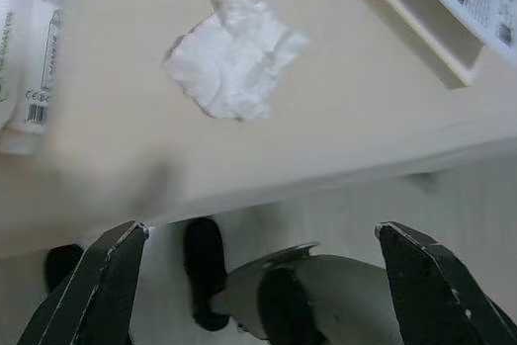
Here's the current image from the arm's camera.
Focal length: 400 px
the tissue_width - 2.7 inches
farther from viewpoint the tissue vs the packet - the tissue
